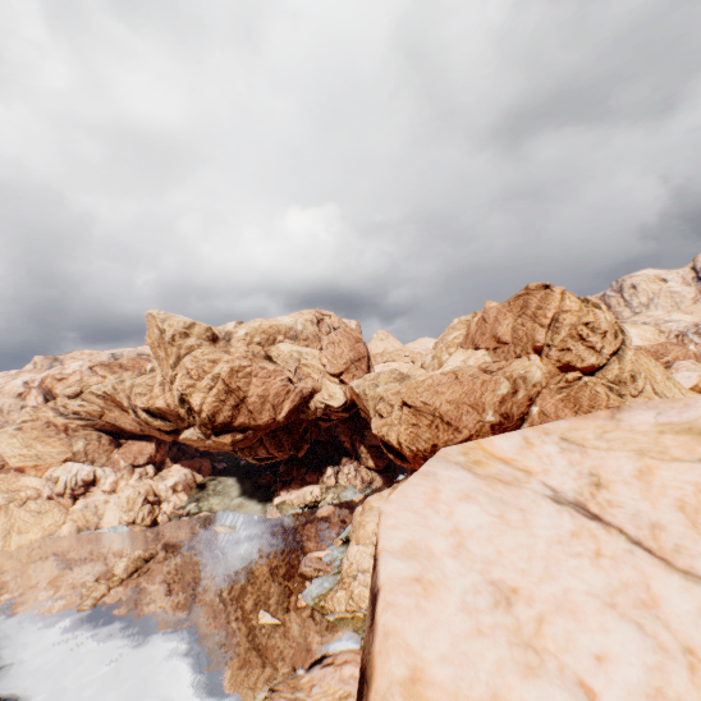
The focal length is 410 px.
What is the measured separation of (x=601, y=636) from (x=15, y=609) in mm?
81100

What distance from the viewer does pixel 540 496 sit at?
19.8ft

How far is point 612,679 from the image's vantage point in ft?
13.1

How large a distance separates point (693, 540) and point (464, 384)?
5474 cm

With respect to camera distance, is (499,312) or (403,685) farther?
(499,312)

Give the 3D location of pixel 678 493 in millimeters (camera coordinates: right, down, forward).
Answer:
(4969, 2187, 6227)

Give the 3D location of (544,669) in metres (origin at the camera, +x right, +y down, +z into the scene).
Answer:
(1.93, 3.19, 4.00)

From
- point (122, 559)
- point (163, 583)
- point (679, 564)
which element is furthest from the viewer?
point (122, 559)

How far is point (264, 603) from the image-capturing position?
172ft

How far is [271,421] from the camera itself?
244 ft

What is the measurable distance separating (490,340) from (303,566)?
45.1 metres

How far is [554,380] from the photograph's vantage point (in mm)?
60650

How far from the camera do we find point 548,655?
13.4ft

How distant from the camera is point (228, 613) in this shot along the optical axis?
50799 millimetres

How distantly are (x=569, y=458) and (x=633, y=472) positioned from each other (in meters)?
0.93

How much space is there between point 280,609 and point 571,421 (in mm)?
54872

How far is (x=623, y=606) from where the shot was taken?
461 cm

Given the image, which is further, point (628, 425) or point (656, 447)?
point (628, 425)

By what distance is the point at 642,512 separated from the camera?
5917 mm

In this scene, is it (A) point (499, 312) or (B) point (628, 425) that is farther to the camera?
(A) point (499, 312)

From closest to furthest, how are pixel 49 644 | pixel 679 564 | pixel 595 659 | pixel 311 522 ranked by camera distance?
1. pixel 595 659
2. pixel 679 564
3. pixel 49 644
4. pixel 311 522

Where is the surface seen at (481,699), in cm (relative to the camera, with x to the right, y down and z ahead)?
(123, 329, 376)

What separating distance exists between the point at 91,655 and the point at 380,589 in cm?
5988
